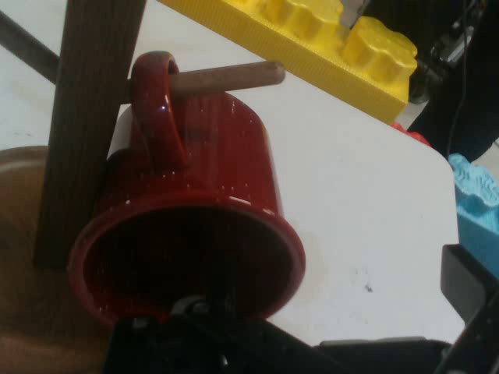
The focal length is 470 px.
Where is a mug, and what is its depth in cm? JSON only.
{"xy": [188, 222], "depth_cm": 25.3}
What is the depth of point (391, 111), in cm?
78.7
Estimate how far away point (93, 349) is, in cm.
24.2
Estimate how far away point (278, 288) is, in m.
0.219
